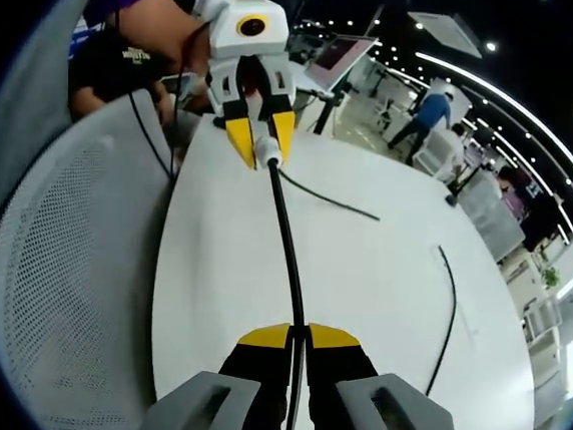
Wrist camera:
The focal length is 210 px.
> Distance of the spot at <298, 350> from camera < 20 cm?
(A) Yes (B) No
(A) Yes
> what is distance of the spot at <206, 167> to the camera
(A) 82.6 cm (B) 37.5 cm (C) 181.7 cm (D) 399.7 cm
(B) 37.5 cm
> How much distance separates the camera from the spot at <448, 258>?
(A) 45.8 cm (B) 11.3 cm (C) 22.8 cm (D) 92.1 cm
(A) 45.8 cm
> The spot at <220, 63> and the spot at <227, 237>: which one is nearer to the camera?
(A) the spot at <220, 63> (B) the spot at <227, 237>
(A) the spot at <220, 63>
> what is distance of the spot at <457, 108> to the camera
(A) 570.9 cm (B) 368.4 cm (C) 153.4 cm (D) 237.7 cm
(B) 368.4 cm
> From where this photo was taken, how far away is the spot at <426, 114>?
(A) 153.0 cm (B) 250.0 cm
(B) 250.0 cm
